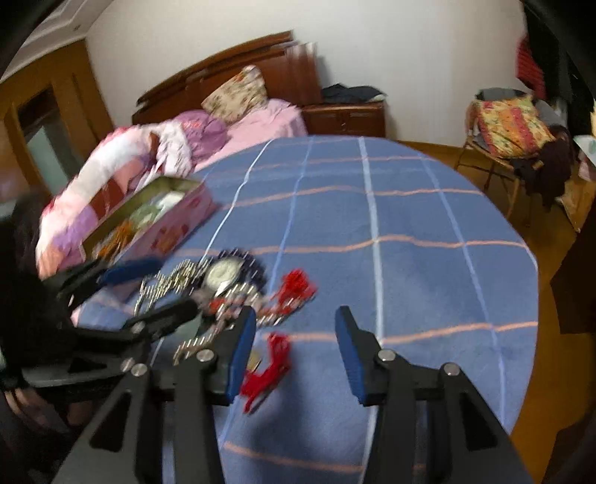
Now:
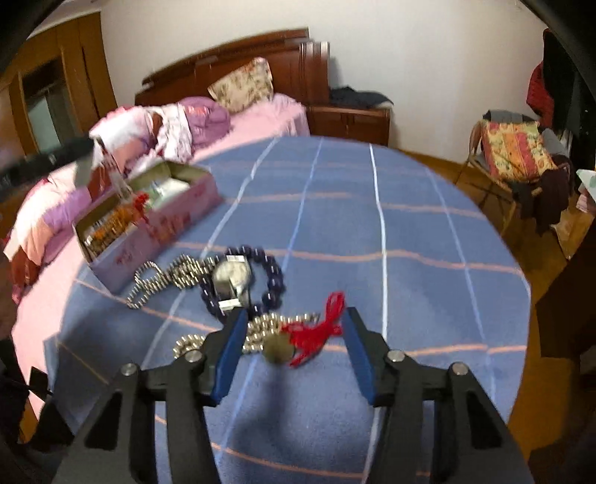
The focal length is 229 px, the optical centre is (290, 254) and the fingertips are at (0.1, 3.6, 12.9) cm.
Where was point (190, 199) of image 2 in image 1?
[186, 209]
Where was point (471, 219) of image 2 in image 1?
[466, 196]
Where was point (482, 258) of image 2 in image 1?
[481, 235]
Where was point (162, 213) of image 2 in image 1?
[162, 225]
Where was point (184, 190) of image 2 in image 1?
[180, 201]
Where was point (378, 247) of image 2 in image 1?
[370, 235]
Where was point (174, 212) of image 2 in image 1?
[173, 222]
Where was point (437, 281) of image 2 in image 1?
[433, 261]
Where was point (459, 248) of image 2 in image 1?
[455, 227]
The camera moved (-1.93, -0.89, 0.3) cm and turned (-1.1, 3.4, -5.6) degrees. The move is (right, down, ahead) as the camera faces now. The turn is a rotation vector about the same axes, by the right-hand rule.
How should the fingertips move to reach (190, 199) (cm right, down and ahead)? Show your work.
Same point in image 1: (186, 209)
Lens distortion: small
Corrected for the turn = (186, 209) rotated by (1.1, -3.4, 5.6) degrees = (174, 192)
Shift in x = 174 - 190 = -16 px
Pixels from centre = 174 - 290 = -116 px
Depth = (focal length * move right - pixels from centre * move ahead) / shift = (229 * (-1.93) - (-116) * 0.3) / (-16) = (-441.97 - (-34.8)) / (-16) = -407.17 / (-16) = 25.4 cm
Right of the camera: about -12.2 cm
Down from the camera: about -6.7 cm
From the fingertips = (right, down, depth) - fingertips = (-12.2, -6.7, 25.4) - (0.1, 3.6, 12.9) = (-12.3, -10.3, 12.5) cm
Is that point where the fingertips would close? no
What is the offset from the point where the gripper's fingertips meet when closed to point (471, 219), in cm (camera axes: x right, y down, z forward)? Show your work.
Same point in image 1: (466, 196)
Lens distortion: too large to triangulate
Estimated depth: about 21.8 cm
Right of the camera: about 22.7 cm
Down from the camera: about -4.4 cm
From the fingertips = (right, down, depth) - fingertips = (22.7, -4.4, 21.8) - (0.1, 3.6, 12.9) = (22.6, -8.0, 8.9) cm
Is that point where the fingertips would close? no
